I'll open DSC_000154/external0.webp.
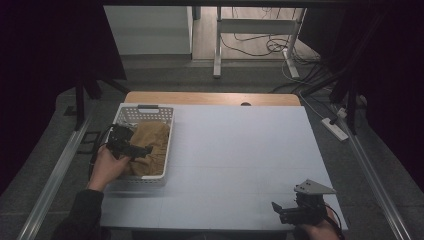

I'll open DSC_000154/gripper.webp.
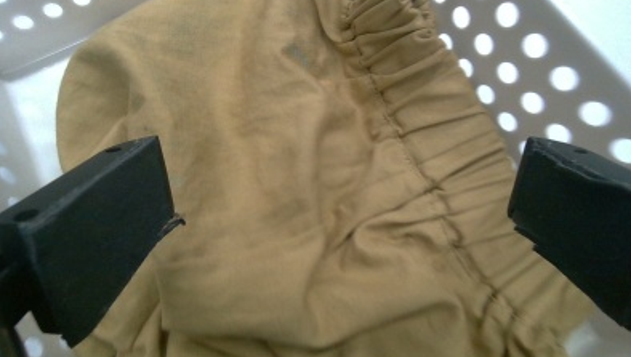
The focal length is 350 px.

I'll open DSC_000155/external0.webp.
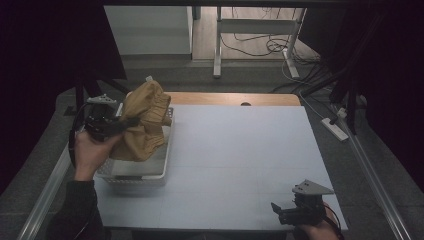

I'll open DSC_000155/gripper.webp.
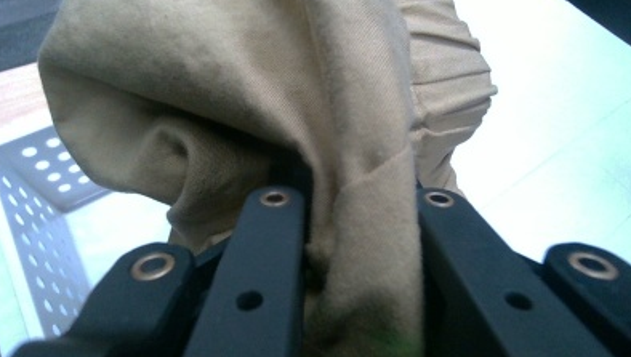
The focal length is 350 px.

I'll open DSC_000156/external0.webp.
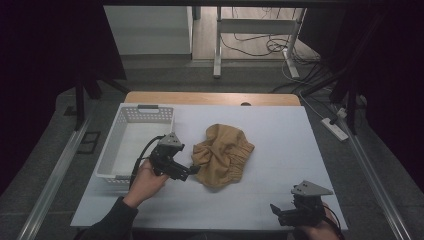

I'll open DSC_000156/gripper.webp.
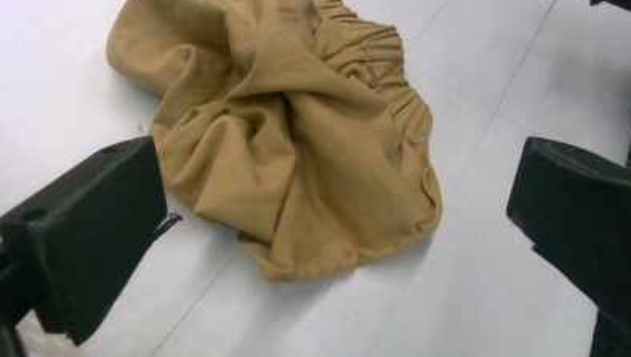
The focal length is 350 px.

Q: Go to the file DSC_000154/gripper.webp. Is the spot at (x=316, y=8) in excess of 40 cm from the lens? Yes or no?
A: no
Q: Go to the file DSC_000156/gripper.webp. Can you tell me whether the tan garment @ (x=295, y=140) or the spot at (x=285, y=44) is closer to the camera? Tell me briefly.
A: Closer: the spot at (x=285, y=44)
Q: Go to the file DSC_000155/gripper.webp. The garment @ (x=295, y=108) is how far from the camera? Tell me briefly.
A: Looks like 8.4 cm.
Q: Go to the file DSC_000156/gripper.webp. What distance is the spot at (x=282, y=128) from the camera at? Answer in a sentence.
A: It's about 19.5 cm away.
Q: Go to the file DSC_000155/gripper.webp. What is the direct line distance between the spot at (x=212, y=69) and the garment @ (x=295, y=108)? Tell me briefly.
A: Approximately 2.1 cm.
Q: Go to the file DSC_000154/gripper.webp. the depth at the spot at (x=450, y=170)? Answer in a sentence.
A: It's 14.6 cm away.
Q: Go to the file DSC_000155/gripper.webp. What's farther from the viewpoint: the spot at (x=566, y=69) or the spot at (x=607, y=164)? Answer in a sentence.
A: The spot at (x=566, y=69), it's more distant.
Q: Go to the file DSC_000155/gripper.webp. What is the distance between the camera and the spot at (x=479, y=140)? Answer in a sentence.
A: Its depth is about 38.4 cm.
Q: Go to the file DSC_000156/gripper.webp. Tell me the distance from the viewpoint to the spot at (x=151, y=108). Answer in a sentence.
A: That's 24.6 cm.
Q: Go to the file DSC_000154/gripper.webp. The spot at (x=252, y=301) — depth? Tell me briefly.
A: Close to 11.3 cm.
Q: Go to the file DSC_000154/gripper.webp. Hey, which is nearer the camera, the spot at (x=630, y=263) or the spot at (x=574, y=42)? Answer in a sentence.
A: The spot at (x=630, y=263) is in front.
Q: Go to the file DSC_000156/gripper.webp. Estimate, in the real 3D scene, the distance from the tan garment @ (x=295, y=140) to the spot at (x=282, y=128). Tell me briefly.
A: Roughly 1.6 cm in a straight line.
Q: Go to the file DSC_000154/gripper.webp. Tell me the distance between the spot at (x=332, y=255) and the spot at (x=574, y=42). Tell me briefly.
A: About 11.0 cm.
